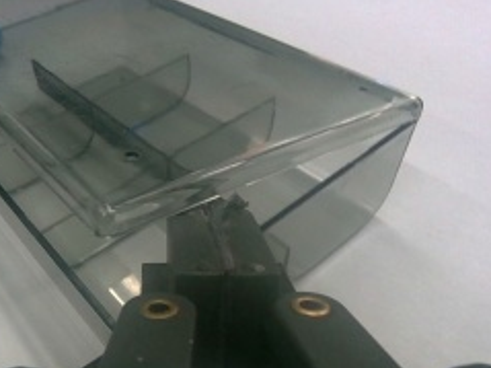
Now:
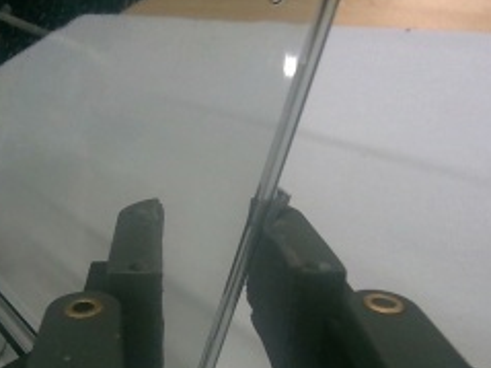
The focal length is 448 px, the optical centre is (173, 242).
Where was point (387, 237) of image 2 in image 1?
[445, 112]
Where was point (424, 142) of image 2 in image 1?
[481, 57]
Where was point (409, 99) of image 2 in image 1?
[471, 26]
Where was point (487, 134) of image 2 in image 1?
out of view
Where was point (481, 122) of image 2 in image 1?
out of view
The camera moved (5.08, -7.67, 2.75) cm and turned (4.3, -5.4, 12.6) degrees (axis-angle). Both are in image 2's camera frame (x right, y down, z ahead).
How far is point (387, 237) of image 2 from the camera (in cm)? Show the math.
Match in image 1: (445, 112)
Lens distortion: small
Corrected for the turn = (445, 112) rotated by (-4.3, 5.4, -12.6) degrees = (465, 78)
Parallax in y = 78 - 237 = -159 px
Pixels from centre = 78 - 242 = -164 px
Depth = (focal length × move down - pixels from centre × move ahead) / parallax = (448 × (-7.67) - (-164) × 2.75) / (-159) = (-3436.16 - (-451)) / (-159) = -2985.16 / (-159) = 18.8 cm
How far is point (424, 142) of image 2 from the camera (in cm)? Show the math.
Match in image 1: (481, 57)
Lens distortion: small
Corrected for the turn = (481, 57) rotated by (-4.3, 5.4, -12.6) degrees = (488, 16)
Parallax in y = 16 - 142 = -126 px
Pixels from centre = 16 - 242 = -226 px
Depth = (focal length × move down - pixels from centre × move ahead) / parallax = (448 × (-7.67) - (-226) × 2.75) / (-126) = (-3436.16 - (-621.5)) / (-126) = -2814.66 / (-126) = 22.3 cm
